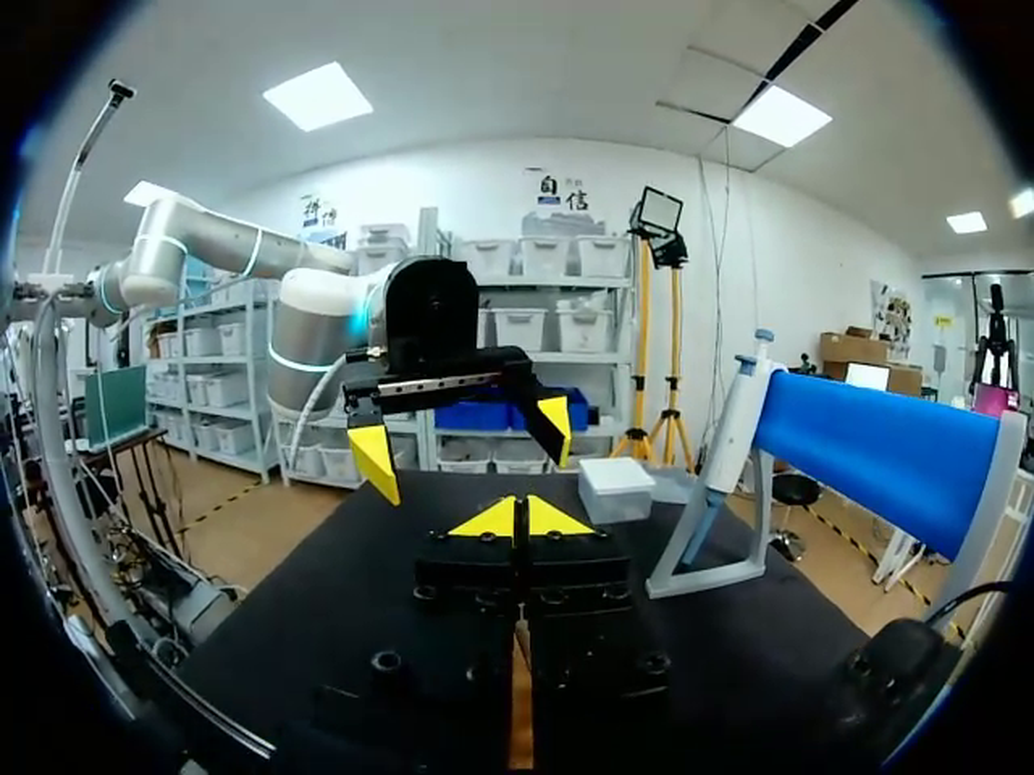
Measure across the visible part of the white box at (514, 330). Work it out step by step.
Physical size ≈ 24.5 cm
Edge pixels: (496, 330), (542, 330)
Size in the image = 542 - 496 = 46 px
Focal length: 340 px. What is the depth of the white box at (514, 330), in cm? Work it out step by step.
Depth = focal length × physical size / size in the image = 340 × 24.5 / 46 = 181.1 cm
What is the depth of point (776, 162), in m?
1.84
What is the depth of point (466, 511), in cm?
54.5
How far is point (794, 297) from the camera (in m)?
2.25
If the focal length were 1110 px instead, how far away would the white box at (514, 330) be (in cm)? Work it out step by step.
Depth = focal length × physical size / size in the image = 1110 × 24.5 / 46 = 591.2 cm
